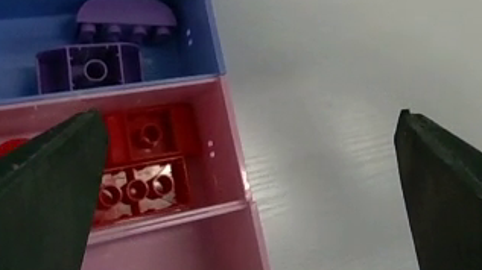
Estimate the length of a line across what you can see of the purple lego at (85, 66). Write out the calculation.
True size ≈ 6.1 cm
Edge pixels: (37, 71), (140, 61)
Size in the image = √((140 - 37)² + (71 - 61)²) = 103 px
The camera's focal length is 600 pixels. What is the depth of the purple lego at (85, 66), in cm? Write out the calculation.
Depth = focal length · true size / size in the image = 600 · 6.1 / 103 = 35.5 cm
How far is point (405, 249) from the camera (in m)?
0.439
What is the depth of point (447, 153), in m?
0.110
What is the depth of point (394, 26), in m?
0.499
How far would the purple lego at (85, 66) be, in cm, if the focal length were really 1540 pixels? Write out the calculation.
Depth = focal length · true size / size in the image = 1540 · 6.1 / 103 = 91.2 cm
